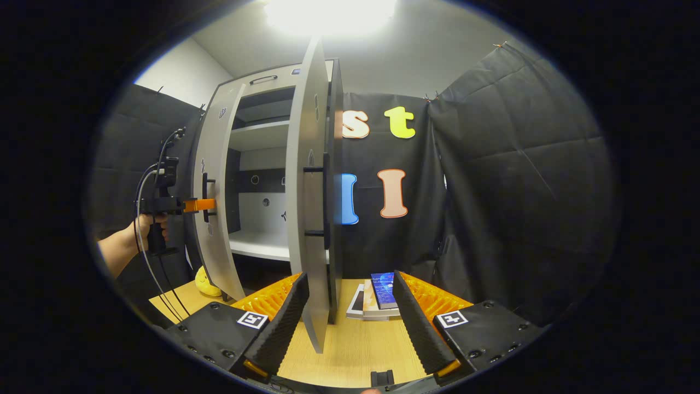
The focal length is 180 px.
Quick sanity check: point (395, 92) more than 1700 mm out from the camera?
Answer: no
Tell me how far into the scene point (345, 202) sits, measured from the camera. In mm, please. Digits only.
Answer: 966
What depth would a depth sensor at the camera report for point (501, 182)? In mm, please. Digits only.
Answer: 492
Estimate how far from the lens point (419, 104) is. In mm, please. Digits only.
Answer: 1012
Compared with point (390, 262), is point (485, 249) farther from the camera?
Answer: no
